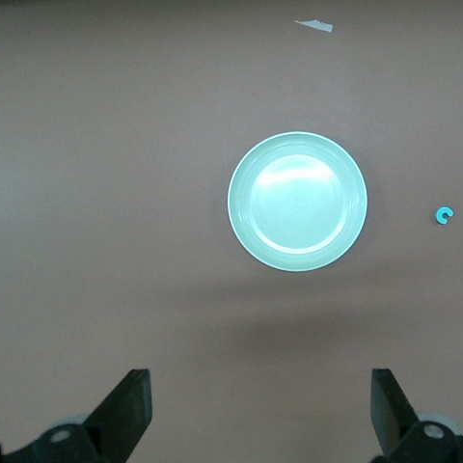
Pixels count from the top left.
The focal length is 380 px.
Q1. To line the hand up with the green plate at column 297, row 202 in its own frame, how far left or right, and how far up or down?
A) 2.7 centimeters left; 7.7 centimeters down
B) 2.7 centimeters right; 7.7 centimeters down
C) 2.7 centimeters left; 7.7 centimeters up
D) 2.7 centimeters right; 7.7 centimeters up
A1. D) 2.7 centimeters right; 7.7 centimeters up

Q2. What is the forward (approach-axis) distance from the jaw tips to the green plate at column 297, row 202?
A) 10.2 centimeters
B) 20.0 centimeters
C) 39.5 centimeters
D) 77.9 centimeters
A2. C) 39.5 centimeters

